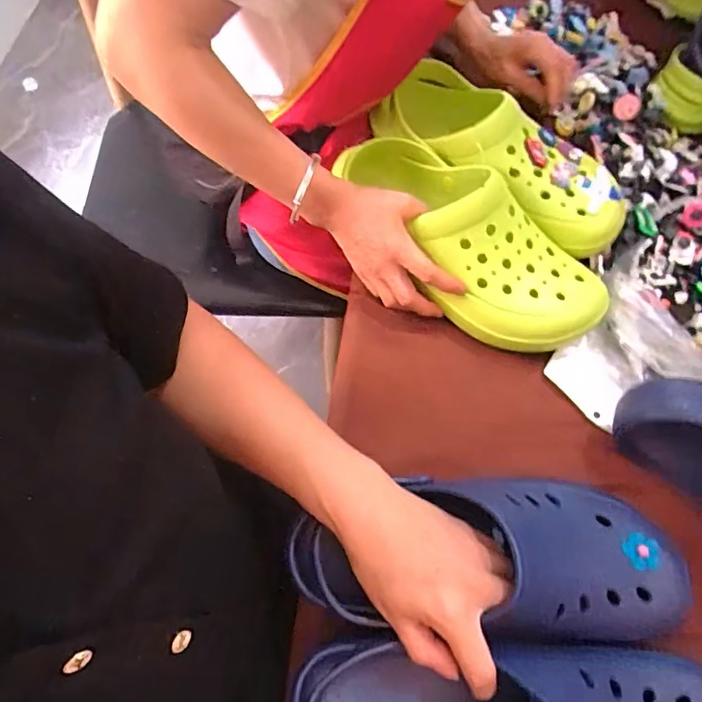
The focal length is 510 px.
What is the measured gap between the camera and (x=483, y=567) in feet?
1.09

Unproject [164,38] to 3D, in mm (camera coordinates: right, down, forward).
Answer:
(-135, -226, 370)

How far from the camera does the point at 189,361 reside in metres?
0.37

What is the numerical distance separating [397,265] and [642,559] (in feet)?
0.98

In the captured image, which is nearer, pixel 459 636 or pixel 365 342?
pixel 459 636

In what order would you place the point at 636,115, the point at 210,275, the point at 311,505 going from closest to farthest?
1. the point at 311,505
2. the point at 636,115
3. the point at 210,275

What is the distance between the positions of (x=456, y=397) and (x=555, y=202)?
0.21 metres

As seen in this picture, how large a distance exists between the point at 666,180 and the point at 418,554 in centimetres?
49.6

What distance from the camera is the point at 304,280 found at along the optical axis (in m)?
0.72

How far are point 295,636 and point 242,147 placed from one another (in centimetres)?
39.1

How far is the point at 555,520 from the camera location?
1.211ft

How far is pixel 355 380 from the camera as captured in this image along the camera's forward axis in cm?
49.7

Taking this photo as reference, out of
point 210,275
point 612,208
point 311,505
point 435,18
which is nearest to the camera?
point 311,505

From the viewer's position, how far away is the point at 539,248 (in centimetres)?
47.2

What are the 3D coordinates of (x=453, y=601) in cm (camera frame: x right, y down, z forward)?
(6.4, 15.6, 31.2)

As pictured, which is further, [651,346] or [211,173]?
[211,173]

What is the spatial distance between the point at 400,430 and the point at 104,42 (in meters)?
0.39

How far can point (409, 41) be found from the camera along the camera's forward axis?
1.491 ft

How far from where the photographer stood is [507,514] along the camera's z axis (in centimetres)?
36.2

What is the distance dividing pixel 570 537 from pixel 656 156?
454mm

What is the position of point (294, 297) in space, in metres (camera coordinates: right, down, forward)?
(-0.083, -0.078, 0.743)

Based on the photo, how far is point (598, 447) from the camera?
451 millimetres

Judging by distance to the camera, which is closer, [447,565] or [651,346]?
[447,565]
